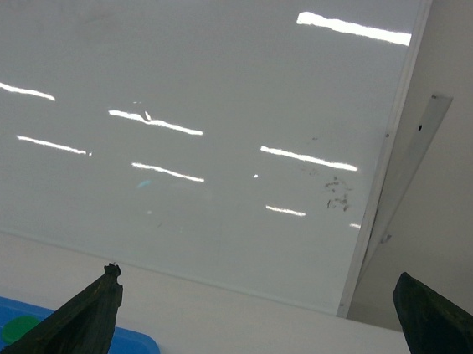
How far are the tips of the gripper jaws from the green button (cm)? No need to be exact. Write numbers in words.
thirty-seven centimetres
